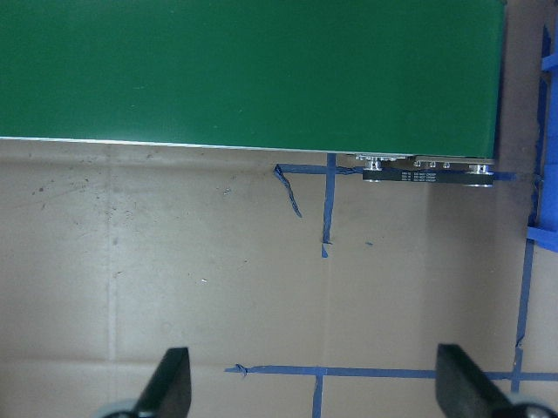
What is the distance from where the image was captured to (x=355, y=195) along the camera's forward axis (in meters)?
0.467

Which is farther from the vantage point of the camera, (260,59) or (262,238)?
(262,238)

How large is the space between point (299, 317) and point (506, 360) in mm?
255

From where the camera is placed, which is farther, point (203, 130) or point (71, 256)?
point (71, 256)

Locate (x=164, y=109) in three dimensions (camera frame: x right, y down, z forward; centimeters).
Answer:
(-11.1, -9.5, 38.7)

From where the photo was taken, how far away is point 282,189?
1.528 feet

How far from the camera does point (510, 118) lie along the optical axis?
46.1cm

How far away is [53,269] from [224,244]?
201 mm

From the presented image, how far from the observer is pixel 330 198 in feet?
1.534

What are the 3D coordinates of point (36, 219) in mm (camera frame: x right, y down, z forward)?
(-281, 12, 465)

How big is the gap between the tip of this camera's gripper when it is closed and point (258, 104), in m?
0.279

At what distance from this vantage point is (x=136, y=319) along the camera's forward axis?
477mm

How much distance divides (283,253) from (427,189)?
0.182 meters

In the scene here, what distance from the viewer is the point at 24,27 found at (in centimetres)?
38.0

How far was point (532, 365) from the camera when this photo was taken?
487mm

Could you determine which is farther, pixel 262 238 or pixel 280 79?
pixel 262 238

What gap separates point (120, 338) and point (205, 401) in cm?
12.6

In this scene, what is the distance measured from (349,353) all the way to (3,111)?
446 mm

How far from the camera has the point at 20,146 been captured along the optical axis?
45.7 cm

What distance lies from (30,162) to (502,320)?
1.903 ft

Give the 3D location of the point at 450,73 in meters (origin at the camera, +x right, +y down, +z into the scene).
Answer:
(0.162, -0.130, 0.388)

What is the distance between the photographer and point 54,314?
475 millimetres

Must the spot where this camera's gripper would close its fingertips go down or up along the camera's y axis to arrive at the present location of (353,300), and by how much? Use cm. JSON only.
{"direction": "down", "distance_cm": 5.0}

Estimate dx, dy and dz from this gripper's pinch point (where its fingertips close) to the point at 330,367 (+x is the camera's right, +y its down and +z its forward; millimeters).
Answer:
(48, 131, 324)

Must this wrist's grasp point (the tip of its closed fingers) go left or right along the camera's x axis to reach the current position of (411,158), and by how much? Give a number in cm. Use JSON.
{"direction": "right", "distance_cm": 11.7}
